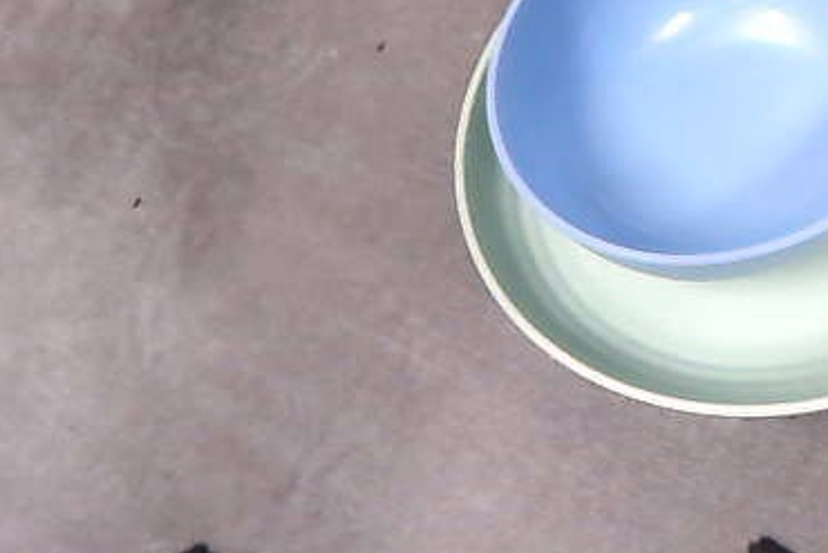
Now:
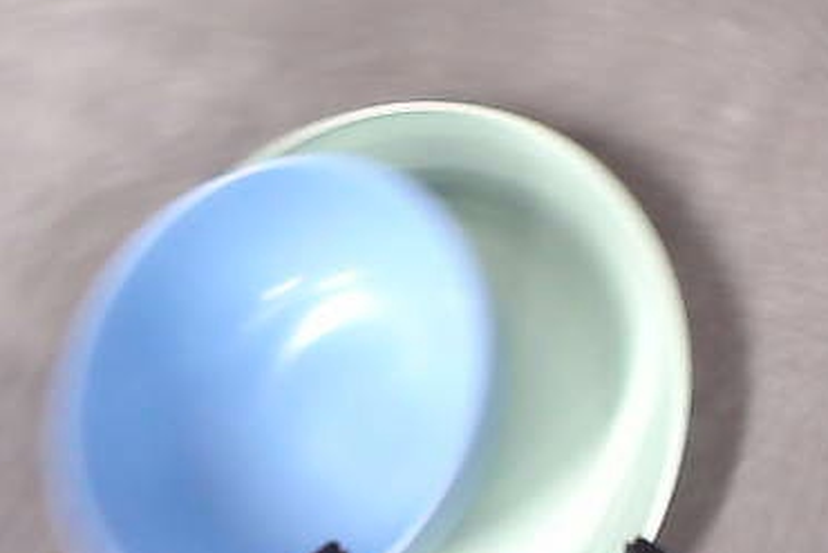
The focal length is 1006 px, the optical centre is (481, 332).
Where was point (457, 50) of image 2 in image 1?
out of view
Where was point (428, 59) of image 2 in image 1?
out of view
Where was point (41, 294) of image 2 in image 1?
out of view
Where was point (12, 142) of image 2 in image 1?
out of view
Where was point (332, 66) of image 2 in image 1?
out of view
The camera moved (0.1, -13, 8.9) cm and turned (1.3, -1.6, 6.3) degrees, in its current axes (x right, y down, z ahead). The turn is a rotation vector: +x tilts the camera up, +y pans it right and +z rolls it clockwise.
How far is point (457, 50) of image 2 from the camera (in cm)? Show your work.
In image 1: out of view, so can't triangulate
Estimated depth ≈ 36.0 cm
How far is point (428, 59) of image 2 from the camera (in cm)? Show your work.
In image 1: out of view, so can't triangulate
Estimated depth ≈ 36.4 cm
